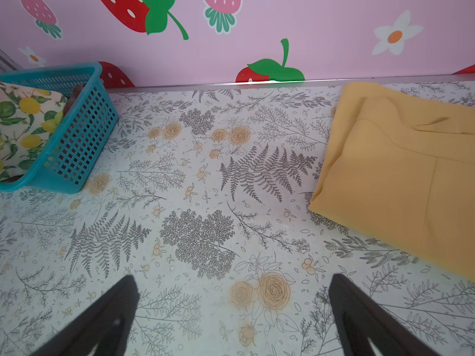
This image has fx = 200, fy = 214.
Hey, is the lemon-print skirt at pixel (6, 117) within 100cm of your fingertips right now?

yes

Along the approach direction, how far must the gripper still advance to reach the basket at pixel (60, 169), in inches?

roughly 9.8in

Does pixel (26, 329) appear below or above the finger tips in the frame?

below

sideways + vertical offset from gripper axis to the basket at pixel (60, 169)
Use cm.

29.4cm left, 6.2cm down

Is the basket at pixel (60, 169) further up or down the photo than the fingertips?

up

